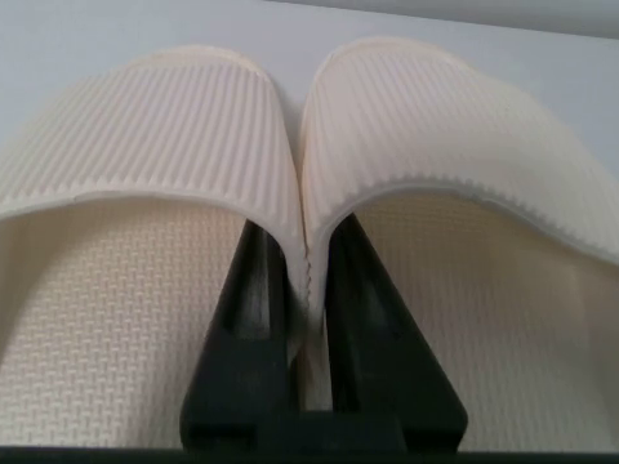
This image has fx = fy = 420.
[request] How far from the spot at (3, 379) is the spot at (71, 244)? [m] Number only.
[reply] 0.044
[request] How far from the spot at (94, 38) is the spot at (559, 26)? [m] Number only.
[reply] 0.250
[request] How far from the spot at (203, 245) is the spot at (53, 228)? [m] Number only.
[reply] 0.049
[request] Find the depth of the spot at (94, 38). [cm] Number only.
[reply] 21.2
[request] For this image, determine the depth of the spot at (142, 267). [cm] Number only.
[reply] 13.2
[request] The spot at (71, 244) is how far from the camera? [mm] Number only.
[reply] 130
